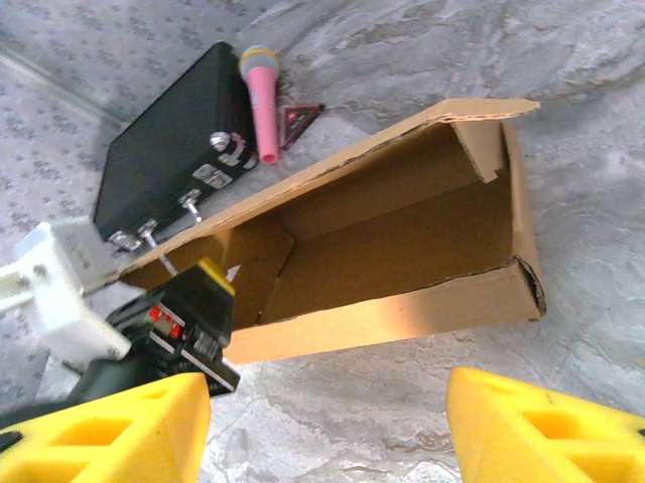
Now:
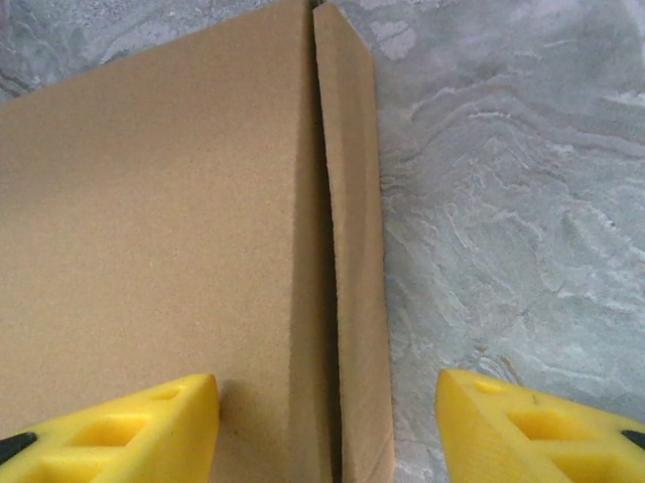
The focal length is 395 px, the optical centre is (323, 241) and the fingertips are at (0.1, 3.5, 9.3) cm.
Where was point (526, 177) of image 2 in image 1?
[605, 242]
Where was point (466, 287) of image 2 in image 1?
[573, 296]
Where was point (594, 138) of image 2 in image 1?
[638, 225]
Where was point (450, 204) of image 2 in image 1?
[564, 255]
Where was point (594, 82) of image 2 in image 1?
[636, 202]
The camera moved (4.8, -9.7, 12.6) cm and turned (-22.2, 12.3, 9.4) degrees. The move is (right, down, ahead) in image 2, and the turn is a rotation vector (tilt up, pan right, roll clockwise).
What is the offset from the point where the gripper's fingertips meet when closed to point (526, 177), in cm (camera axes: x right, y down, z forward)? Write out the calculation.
In image 1: (605, 242)
Lens distortion: small
Corrected for the turn = (605, 242) rotated by (22.2, -12.3, -9.4) degrees = (496, 51)
Disparity in y = 51 − 177 = -126 px
Pixels from centre = 51 − 241 = -190 px
Depth = (focal length × move down − pixels from centre × move ahead) / disparity = (395 × (-9.7) − (-190) × 12.6) / (-126) = (-3831.5 − (-2394)) / (-126) = -1437.5 / (-126) = 11.4 cm
Right of the camera = (x − centre x) × depth / focal length = (526 − 323) × 11.4 / 395 = 5.9 cm
Down from the camera = (y − centre y) × depth / focal length = (177 − 241) × 11.4 / 395 = -1.8 cm
From the fingertips = (right, down, depth) − fingertips = (5.9, -1.8, 11.4) − (0.1, 3.5, 9.3) = (5.8, -5.3, 2.1) cm
Between the fingers? no
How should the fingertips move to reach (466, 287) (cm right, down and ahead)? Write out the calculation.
In image 1: (573, 296)
Lens distortion: small
Corrected for the turn = (573, 296) rotated by (22.2, -12.3, -9.4) degrees = (467, 110)
Disparity in y = 110 − 287 = -177 px
Pixels from centre = 110 − 241 = -131 px
Depth = (focal length × move down − pixels from centre × move ahead) / disparity = (395 × (-9.7) − (-131) × 12.6) / (-177) = (-3831.5 − (-1650.6)) / (-177) = -2180.9 / (-177) = 12.3 cm
Right of the camera = (x − centre x) × depth / focal length = (466 − 323) × 12.3 / 395 = 4.5 cm
Down from the camera = (y − centre y) × depth / focal length = (287 − 241) × 12.3 / 395 = 1.4 cm
From the fingertips = (right, down, depth) − fingertips = (4.5, 1.4, 12.3) − (0.1, 3.5, 9.3) = (4.4, -2.1, 3.0) cm
Between the fingers? no
